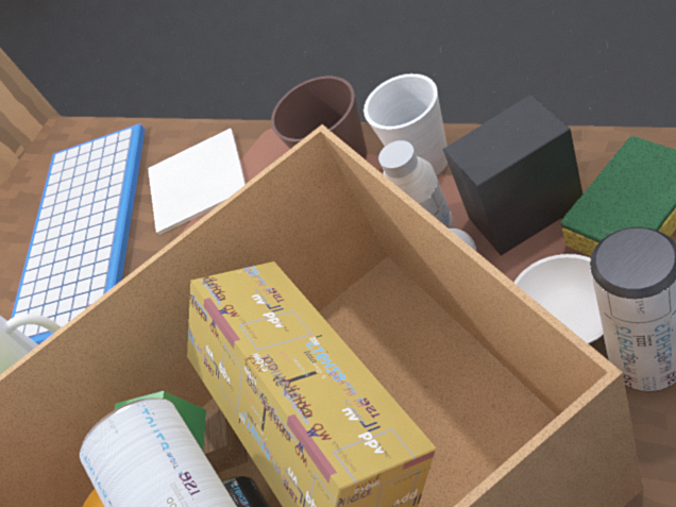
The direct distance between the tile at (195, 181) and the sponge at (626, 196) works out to 0.47 m.
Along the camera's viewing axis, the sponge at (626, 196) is 0.62 m out.
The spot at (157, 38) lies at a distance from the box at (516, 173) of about 1.96 m.
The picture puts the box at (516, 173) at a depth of 0.61 m.
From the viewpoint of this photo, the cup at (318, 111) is 0.81 m away.
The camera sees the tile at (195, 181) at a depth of 0.87 m.
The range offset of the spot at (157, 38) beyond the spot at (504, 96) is 0.68 m.
